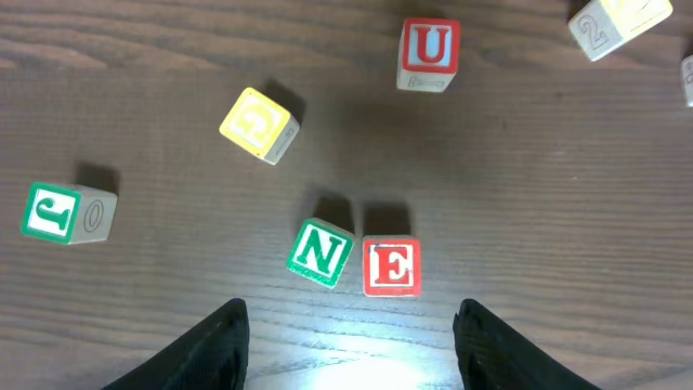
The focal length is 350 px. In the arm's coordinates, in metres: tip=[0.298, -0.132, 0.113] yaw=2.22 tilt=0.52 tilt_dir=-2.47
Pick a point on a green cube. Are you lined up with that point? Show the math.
Green cube: pixel (323, 245)
Spot straight below the gripper: (350, 261)
Gap right in the image ≈ -0.014 m
Gap up in the image ≈ 0.012 m
Image right, in the arm's axes = (cos(yaw), sin(yaw)) = (cos(2.22), sin(2.22)) = (-0.605, 0.797)
Image up, in the arm's axes = (-sin(yaw), cos(yaw)) = (-0.797, -0.605)
Move = gap right × image right + gap up × image up = -0.014 × (-0.605, 0.797) + 0.012 × (-0.797, -0.605) = (-0.001, -0.018) m
Goal = tip + move = (0.298, -0.132) + (-0.001, -0.018) = (0.297, -0.150) m
Distance to move = √((-0.001)² + (-0.018)²) = 0.018 m
Lined up (within 0.02 m)? 0.018 < 0.02, so yes
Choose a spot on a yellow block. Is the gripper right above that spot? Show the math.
Yellow block: pixel (636, 20)
Spot straight below the gripper: (350, 261)
Gap right in the image ≈ 0.151 m
Gap up in the image ≈ 0.133 m
Image right, in the arm's axes = (cos(yaw), sin(yaw)) = (cos(2.22), sin(2.22)) = (-0.605, 0.797)
Image up, in the arm's axes = (-sin(yaw), cos(yaw)) = (-0.797, -0.605)
Move = gap right × image right + gap up × image up = 0.151 × (-0.605, 0.797) + 0.133 × (-0.797, -0.605) = (-0.197, 0.040) m
Goal = tip + move = (0.298, -0.132) + (-0.197, 0.040) = (0.101, -0.092) m
Distance to move = √((-0.197)² + 0.040²) = 0.201 m
Lined up (within 0.02 m)? 0.201 ≥ 0.02, so no
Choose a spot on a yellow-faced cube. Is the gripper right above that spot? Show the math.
Yellow-faced cube: pixel (261, 126)
Spot straight below the gripper: (350, 261)
Gap right in the image ≈ -0.049 m
Gap up in the image ≈ 0.076 m
Image right, in the arm's axes = (cos(yaw), sin(yaw)) = (cos(2.22), sin(2.22)) = (-0.605, 0.797)
Image up, in the arm's axes = (-sin(yaw), cos(yaw)) = (-0.797, -0.605)
Move = gap right × image right + gap up × image up = -0.049 × (-0.605, 0.797) + 0.076 × (-0.797, -0.605) = (-0.031, -0.085) m
Goal = tip + move = (0.298, -0.132) + (-0.031, -0.085) = (0.267, -0.217) m
Distance to move = √((-0.031)² + (-0.085)²) = 0.090 m
Lined up (within 0.02 m)? 0.090 ≥ 0.02, so no
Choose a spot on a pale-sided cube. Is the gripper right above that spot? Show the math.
Pale-sided cube: pixel (429, 39)
Spot straight below the gripper: (350, 261)
Gap right in the image ≈ 0.042 m
Gap up in the image ≈ 0.124 m
Image right, in the arm's axes = (cos(yaw), sin(yaw)) = (cos(2.22), sin(2.22)) = (-0.605, 0.797)
Image up, in the arm's axes = (-sin(yaw), cos(yaw)) = (-0.797, -0.605)
Move = gap right × image right + gap up × image up = 0.042 × (-0.605, 0.797) + 0.124 × (-0.797, -0.605) = (-0.124, -0.042) m
Goal = tip + move = (0.298, -0.132) + (-0.124, -0.042) = (0.174, -0.174) m
Distance to move = √((-0.124)² + (-0.042)²) = 0.131 m
Lined up (within 0.02 m)? 0.131 ≥ 0.02, so no
